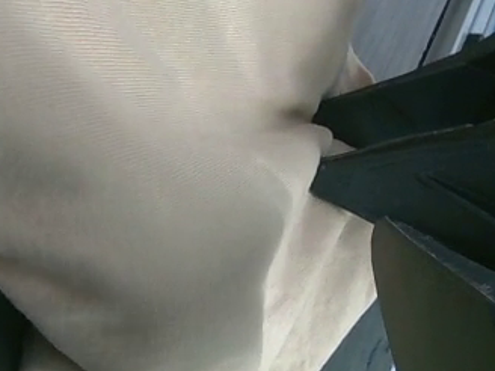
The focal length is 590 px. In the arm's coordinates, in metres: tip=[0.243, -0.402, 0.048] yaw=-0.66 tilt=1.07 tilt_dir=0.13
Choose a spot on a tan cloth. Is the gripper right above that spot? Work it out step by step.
Tan cloth: pixel (61, 11)
Going straight down, the gripper lands at: (208, 226)
Error right in the picture ≈ -0.038 m
Error up in the picture ≈ 0.052 m
Picture right, in the arm's axes = (cos(yaw), sin(yaw)) = (cos(-0.66), sin(-0.66)) = (0.790, -0.613)
Picture up, in the arm's axes = (-sin(yaw), cos(yaw)) = (0.613, 0.790)
Move = error right × picture right + error up × picture up = -0.038 × (0.790, -0.613) + 0.052 × (0.613, 0.790) = (0.002, 0.064) m
New position = tip + move = (0.243, -0.402) + (0.002, 0.064) = (0.245, -0.338) m
Length of the move = √(0.002² + 0.064²) = 0.064 m
Lined up (within 0.02 m)? 0.064 ≥ 0.02, so no
